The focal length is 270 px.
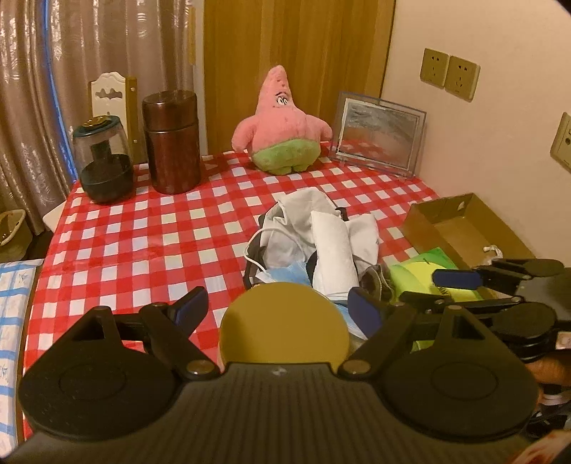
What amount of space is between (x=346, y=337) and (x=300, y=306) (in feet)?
0.14

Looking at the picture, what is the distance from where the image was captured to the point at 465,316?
0.243ft

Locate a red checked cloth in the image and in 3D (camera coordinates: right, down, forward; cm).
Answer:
(143, 243), at (-22.6, 2.8, 40.3)

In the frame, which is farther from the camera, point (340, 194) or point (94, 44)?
point (94, 44)

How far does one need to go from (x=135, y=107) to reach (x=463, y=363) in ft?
3.60

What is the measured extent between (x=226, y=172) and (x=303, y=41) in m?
0.37

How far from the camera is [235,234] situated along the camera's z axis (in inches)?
17.25

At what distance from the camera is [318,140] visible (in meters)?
0.58

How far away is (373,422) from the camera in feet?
0.13

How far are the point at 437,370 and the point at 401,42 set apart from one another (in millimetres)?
789

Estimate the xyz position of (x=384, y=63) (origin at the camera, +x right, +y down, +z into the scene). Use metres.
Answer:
(0.303, -0.469, 0.621)

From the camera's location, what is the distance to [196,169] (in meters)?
0.53

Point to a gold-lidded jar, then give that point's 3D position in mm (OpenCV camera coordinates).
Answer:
[284,325], at (3, 70, 180)

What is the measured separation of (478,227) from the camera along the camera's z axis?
0.47m

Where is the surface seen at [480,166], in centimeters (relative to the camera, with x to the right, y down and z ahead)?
(43.3, -13.0, 44.1)

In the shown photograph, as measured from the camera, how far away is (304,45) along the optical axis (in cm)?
53.3

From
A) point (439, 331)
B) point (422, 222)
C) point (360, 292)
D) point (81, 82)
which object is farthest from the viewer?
point (81, 82)

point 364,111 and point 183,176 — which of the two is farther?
point 364,111

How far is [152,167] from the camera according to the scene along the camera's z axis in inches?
18.96
